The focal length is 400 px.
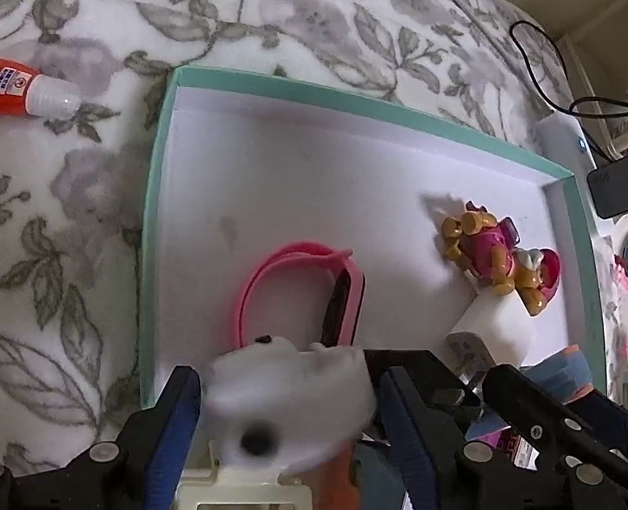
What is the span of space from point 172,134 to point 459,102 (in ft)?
0.674

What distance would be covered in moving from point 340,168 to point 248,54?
0.267ft

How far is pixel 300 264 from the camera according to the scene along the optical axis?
6.84 inches

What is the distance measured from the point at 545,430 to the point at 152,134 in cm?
19.9

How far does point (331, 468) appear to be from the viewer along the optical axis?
0.510 feet

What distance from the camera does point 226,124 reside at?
0.182 metres

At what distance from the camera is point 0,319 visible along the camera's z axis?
0.403 ft

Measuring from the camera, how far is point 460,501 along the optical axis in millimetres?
65

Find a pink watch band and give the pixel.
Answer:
(289, 282)

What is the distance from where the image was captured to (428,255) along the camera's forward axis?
0.212 metres

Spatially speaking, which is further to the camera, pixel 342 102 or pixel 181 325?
pixel 342 102

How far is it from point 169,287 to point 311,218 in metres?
0.073

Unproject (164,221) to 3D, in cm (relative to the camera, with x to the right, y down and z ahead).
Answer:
(-6.2, -1.4, 15.9)

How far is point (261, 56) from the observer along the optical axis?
0.200m

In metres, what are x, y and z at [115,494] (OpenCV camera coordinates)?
(-0.040, 0.048, 0.063)

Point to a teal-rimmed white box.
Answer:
(157,217)

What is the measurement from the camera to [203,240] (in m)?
0.164

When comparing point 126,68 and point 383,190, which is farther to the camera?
point 383,190

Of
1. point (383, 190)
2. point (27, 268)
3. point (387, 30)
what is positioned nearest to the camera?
point (27, 268)
